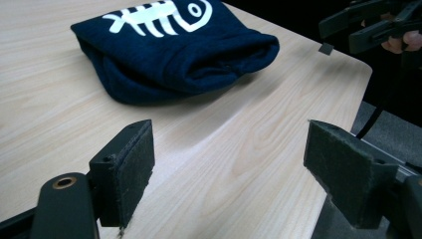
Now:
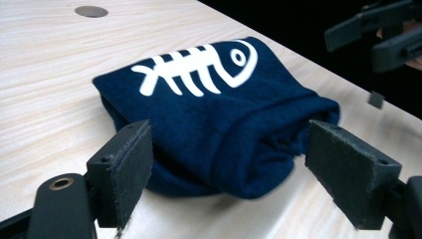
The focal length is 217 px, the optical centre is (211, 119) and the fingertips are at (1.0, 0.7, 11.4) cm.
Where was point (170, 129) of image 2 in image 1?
[133, 51]
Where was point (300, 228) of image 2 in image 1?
[243, 126]
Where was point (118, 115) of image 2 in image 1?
[94, 49]
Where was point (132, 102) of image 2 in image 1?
[103, 36]
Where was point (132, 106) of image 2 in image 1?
[103, 38]
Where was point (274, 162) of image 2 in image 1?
[217, 74]
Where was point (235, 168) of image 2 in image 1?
[179, 66]
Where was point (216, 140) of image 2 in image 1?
[168, 55]
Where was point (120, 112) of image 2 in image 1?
[94, 44]
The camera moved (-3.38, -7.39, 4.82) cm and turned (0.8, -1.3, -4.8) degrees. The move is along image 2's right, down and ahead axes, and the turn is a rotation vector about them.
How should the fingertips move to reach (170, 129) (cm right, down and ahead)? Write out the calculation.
Same point in image 1: (133, 51)
Lens distortion: small
With the camera's turn undone = (133, 51) rotated by (-0.8, 1.3, 4.8) degrees = (145, 49)
Shift in y = 49 - 129 = -80 px
Pixels from centre = 49 - 119 = -70 px
Depth = (focal length * move down - pixels from centre * move ahead) / shift = (217 * (-7.39) - (-70) * 4.82) / (-80) = (-1603.63 - (-337.4)) / (-80) = -1266.23 / (-80) = 15.8 cm
Right of the camera = (x - centre x) * depth / focal length = (170 - 211) * 15.8 / 217 = -3.0 cm
Down from the camera = (y - centre y) * depth / focal length = (129 - 119) * 15.8 / 217 = 0.7 cm
From the fingertips = (right, down, depth) - fingertips = (-3.0, 0.7, 15.8) - (1.0, 0.7, 11.4) = (-4.0, 0.0, 4.4) cm
If I closed now, would that point be between the fingertips? no
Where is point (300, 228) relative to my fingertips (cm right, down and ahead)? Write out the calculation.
Same point in image 1: (243, 126)
Lens distortion: small
With the camera's turn undone = (243, 126) rotated by (-0.8, 1.3, 4.8) degrees = (247, 132)
Shift in y = 132 - 228 = -96 px
Pixels from centre = 132 - 119 = 13 px
Depth = (focal length * move down - pixels from centre * move ahead) / shift = (217 * (-7.39) - 13 * 4.82) / (-96) = (-1603.63 - 62.66) / (-96) = -1666.29 / (-96) = 17.4 cm
Right of the camera ≈ 7.2 cm
Down from the camera ≈ 8.9 cm
From the fingertips = (right, down, depth) - fingertips = (7.2, 8.9, 17.4) - (1.0, 0.7, 11.4) = (6.2, 8.2, 6.0) cm
If I closed now, would that point be between the fingertips? no
